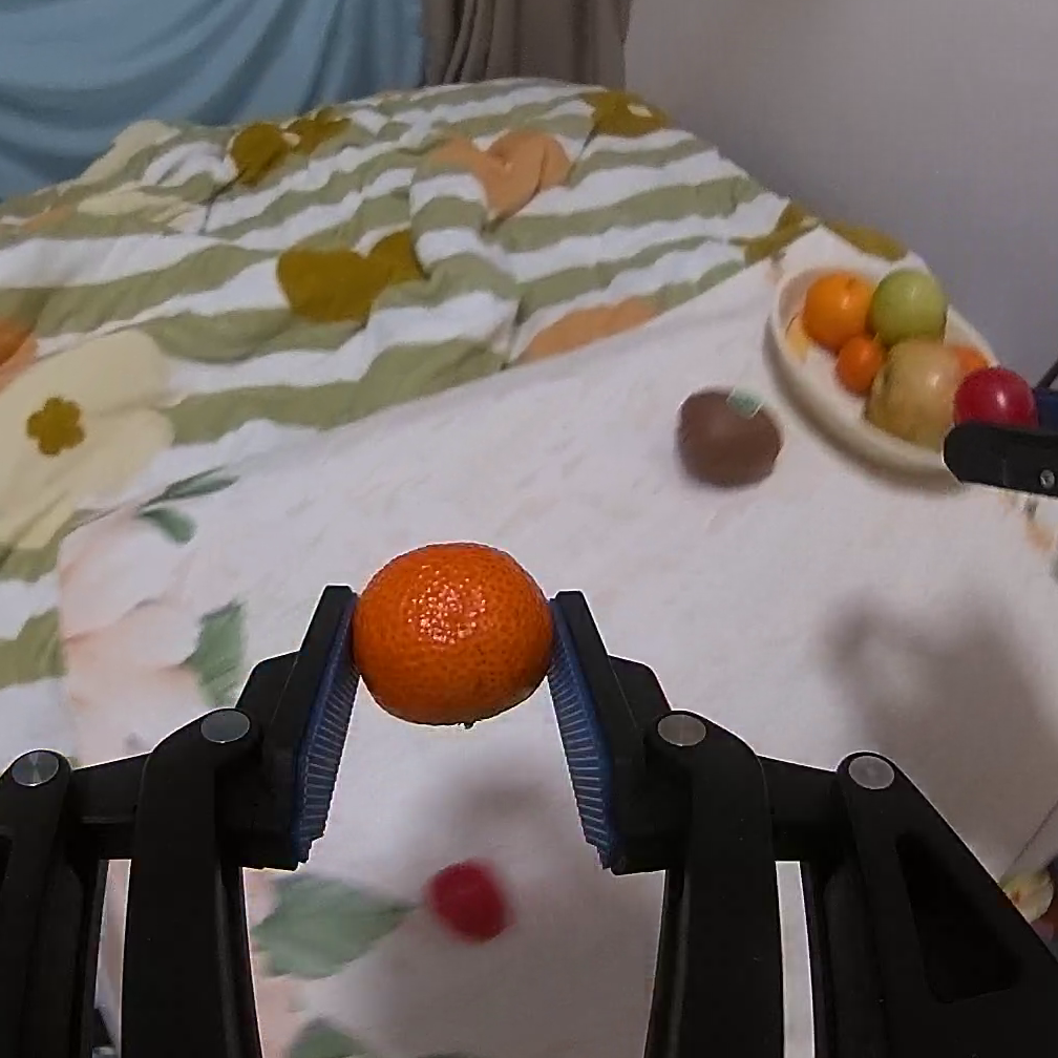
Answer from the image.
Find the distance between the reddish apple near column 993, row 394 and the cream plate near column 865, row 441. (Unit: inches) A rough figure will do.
8

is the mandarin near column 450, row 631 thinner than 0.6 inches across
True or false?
false

